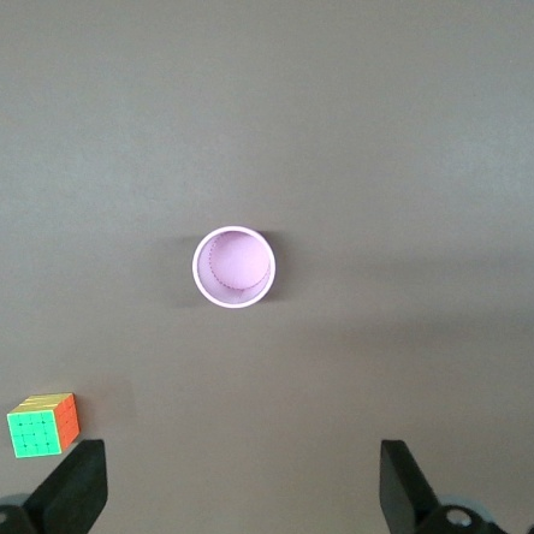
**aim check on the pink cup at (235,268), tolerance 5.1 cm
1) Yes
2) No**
2) No

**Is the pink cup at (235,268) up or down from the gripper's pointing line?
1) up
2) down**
1) up

